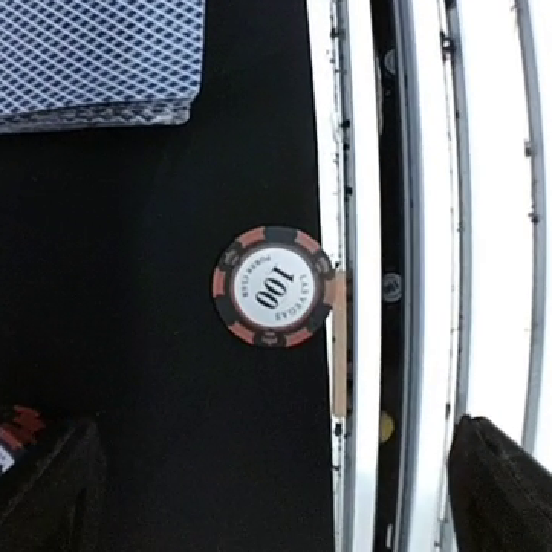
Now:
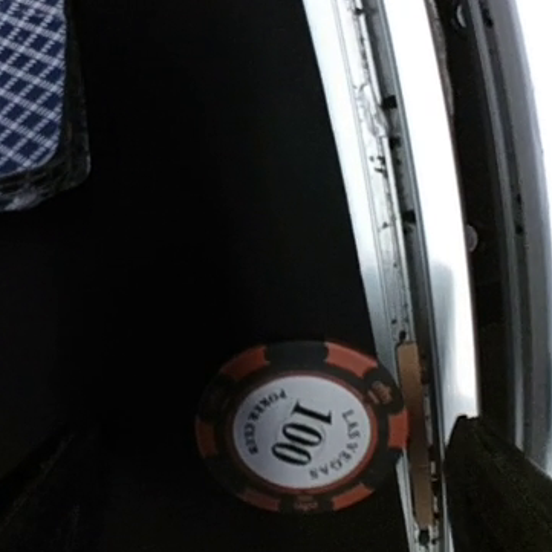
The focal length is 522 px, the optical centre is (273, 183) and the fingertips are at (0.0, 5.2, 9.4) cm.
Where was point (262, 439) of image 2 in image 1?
[251, 287]
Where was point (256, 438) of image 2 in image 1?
[248, 286]
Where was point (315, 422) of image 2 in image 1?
[284, 279]
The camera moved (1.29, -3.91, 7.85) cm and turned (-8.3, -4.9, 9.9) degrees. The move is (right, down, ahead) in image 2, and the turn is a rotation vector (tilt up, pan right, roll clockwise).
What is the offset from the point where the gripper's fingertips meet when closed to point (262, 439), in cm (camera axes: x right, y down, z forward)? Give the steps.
Match in image 1: (251, 287)
Lens distortion: too large to triangulate
Depth by eye ≈ 9.0 cm
Right of the camera ≈ -0.2 cm
Down from the camera ≈ 4.8 cm
Offset = (right, down, depth) − fingertips = (-0.2, 4.8, 9.0) − (0.0, 5.2, 9.4) = (-0.2, -0.4, -0.4) cm
Between the fingers? yes
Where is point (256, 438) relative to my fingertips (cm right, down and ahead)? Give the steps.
Match in image 1: (248, 286)
Lens distortion: significant, but it mostly cancels in the depth
Corrected for the turn = (248, 286) rotated by (8.3, 4.9, -9.9) degrees = (304, 208)
Parallax in y = 208 − 438 = -230 px
Pixels from centre = 208 − 183 = 25 px
Depth = (focal length × move down − pixels from centre × move ahead) ÷ parallax = (522 × (-3.91) − 25 × 7.85) ÷ (-230) = (-2041.02 − 196.25) ÷ (-230) = -2237.27 ÷ (-230) = 9.7 cm
Right of the camera ≈ -0.4 cm
Down from the camera ≈ 5.2 cm
Offset = (right, down, depth) − fingertips = (-0.4, 5.2, 9.7) − (0.0, 5.2, 9.4) = (-0.4, 0.0, 0.3) cm
Between the fingers? yes
